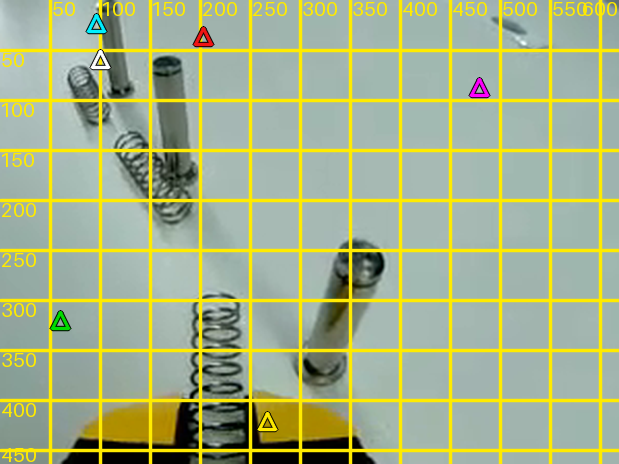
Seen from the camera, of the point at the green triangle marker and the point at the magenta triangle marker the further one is the point at the magenta triangle marker.
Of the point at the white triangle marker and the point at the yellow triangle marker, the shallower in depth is the point at the yellow triangle marker.
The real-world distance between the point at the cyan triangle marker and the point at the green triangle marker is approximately 27.9 cm.
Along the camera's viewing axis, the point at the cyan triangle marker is 30.0 cm out.
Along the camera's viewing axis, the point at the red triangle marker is 28.8 cm out.
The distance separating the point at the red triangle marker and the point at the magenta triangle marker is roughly 20.3 cm.
